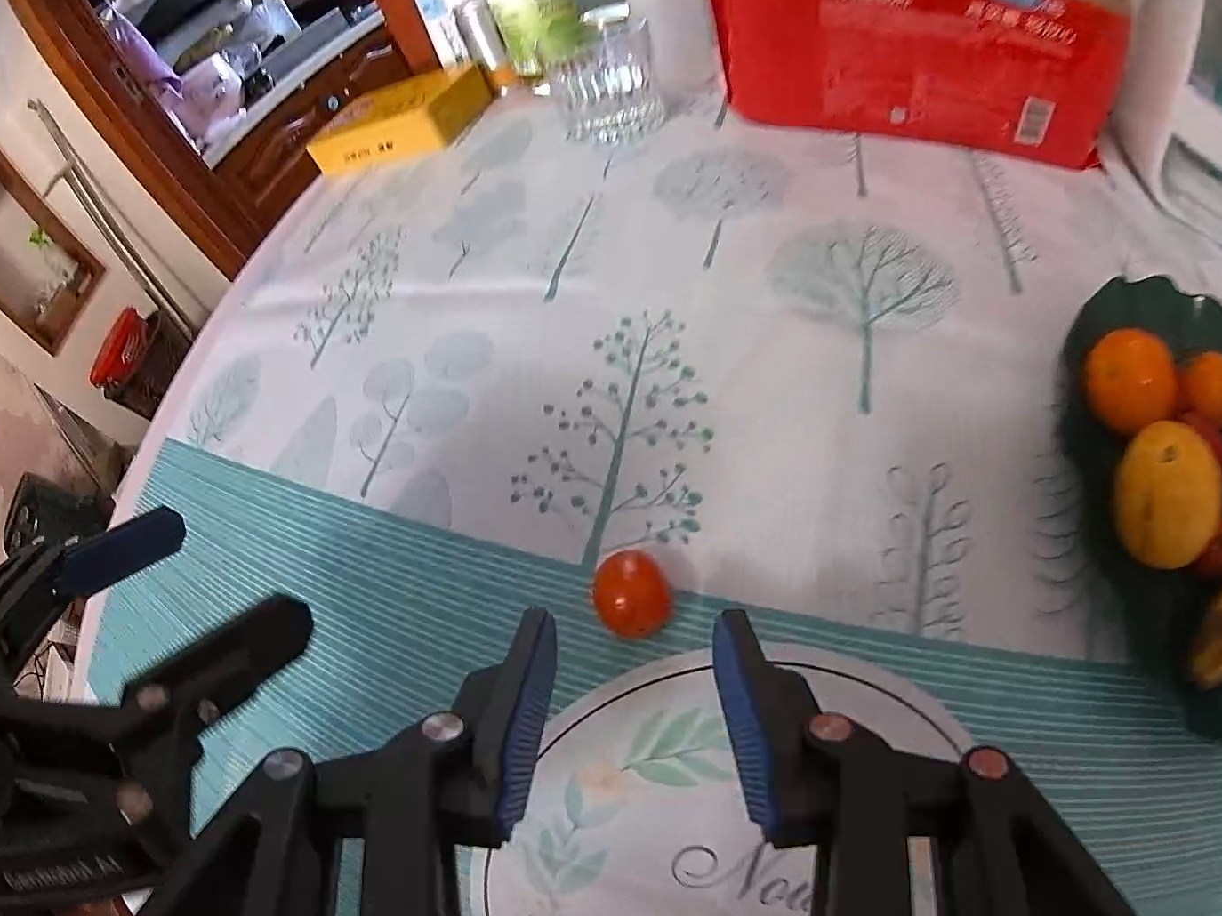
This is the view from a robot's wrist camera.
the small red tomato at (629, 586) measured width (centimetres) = 2.6
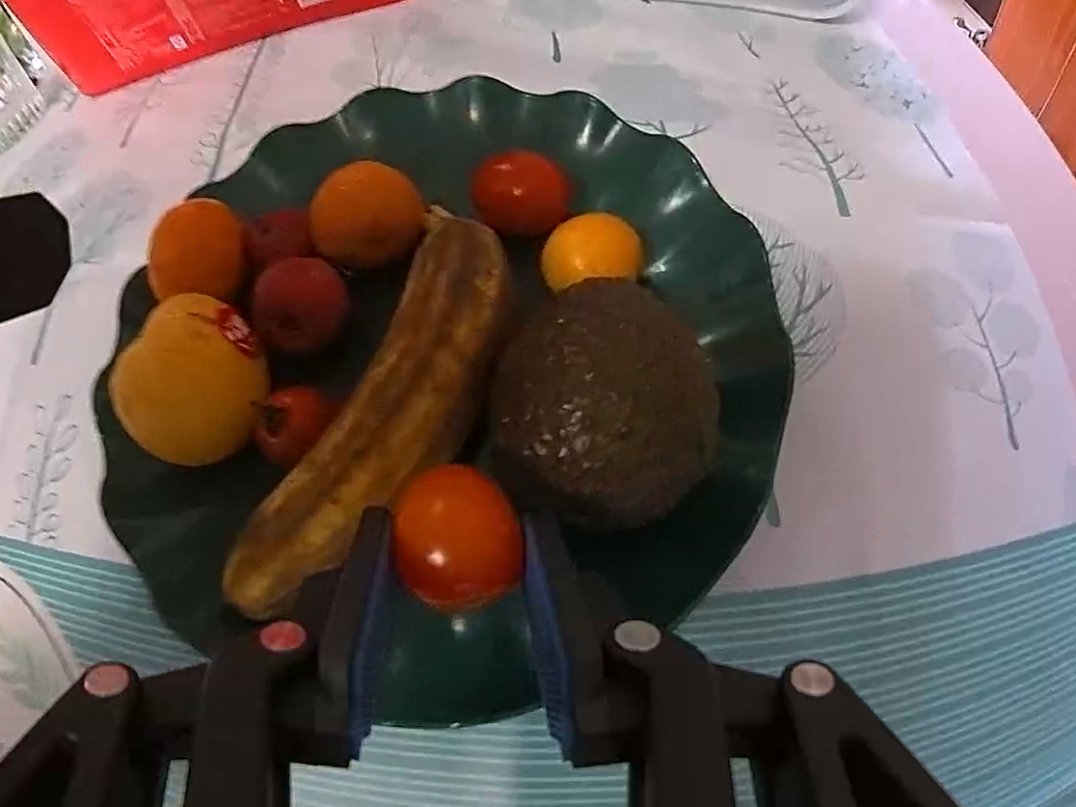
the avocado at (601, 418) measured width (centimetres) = 5.7
